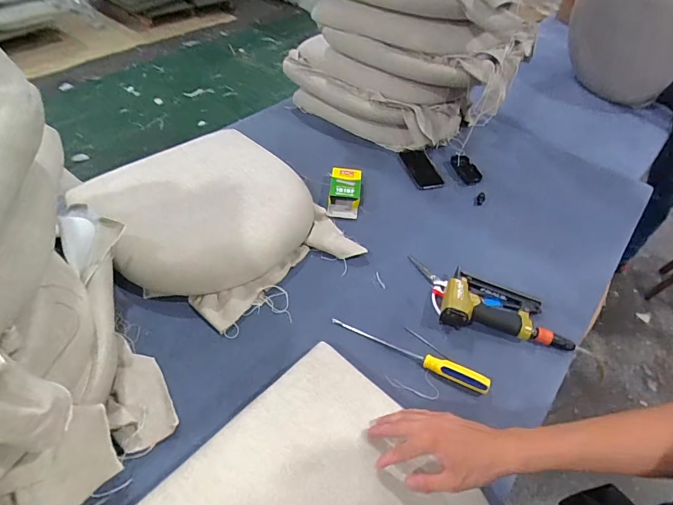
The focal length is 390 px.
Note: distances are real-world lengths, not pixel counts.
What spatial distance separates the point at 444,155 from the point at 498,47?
298 mm

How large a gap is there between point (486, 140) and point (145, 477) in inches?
44.68

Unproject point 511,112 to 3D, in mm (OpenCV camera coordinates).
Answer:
(578, -462, 1294)

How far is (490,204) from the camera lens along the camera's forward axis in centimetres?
102.2

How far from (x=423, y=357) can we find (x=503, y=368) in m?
0.146

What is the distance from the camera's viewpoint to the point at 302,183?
969 mm

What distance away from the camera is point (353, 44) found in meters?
1.050

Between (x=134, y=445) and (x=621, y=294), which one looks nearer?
(x=134, y=445)

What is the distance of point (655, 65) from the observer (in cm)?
116.8

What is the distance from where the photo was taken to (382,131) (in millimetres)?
1133

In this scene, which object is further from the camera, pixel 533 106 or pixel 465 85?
pixel 533 106

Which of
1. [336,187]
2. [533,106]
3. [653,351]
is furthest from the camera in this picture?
[653,351]

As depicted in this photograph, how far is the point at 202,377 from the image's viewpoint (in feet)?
2.182

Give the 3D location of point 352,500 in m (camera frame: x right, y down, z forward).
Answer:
(0.020, 0.315, 0.497)

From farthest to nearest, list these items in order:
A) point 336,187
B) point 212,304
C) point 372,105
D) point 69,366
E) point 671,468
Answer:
point 372,105 → point 336,187 → point 212,304 → point 69,366 → point 671,468

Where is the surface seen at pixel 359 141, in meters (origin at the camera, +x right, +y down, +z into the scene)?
(0.070, -0.334, 1.174)

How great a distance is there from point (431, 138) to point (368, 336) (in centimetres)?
65.4

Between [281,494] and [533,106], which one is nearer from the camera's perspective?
[281,494]

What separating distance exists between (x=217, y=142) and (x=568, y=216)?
0.972 meters

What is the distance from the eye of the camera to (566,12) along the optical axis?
5.321ft

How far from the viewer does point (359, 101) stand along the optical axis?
1.096 metres

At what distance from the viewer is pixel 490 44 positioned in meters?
0.891

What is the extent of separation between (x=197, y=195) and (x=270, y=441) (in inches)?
21.64
